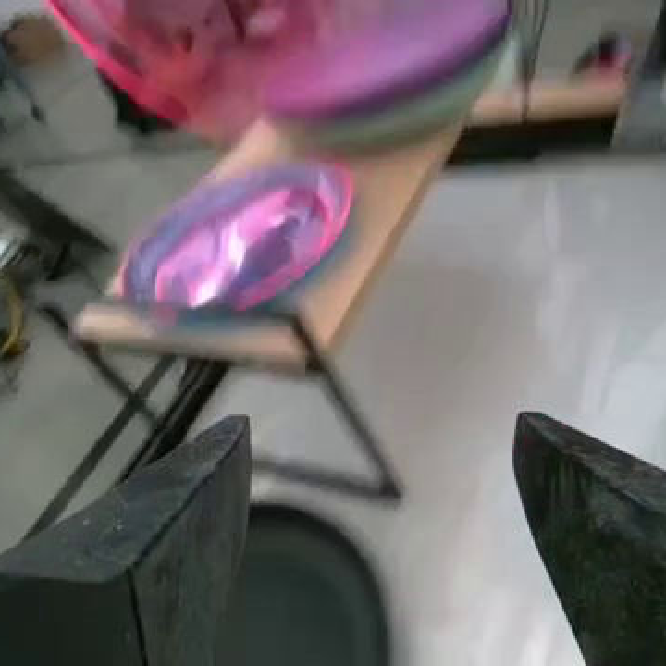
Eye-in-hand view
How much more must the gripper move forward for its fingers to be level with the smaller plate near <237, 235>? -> 0.293 metres.
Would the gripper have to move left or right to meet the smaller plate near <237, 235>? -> Left.
